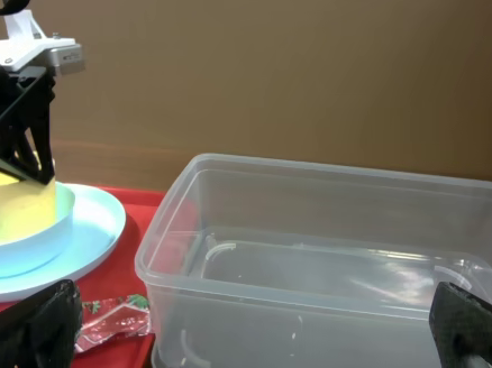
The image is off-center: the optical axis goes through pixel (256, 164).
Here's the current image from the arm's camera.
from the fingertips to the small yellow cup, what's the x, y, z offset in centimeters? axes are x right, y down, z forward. (-21.2, -0.1, 22.3)
